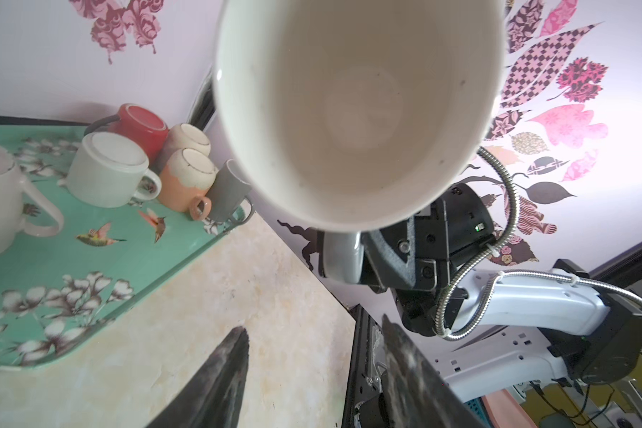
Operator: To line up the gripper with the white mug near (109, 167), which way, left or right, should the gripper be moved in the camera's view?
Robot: left
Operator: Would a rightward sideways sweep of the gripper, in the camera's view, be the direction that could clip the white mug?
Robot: no
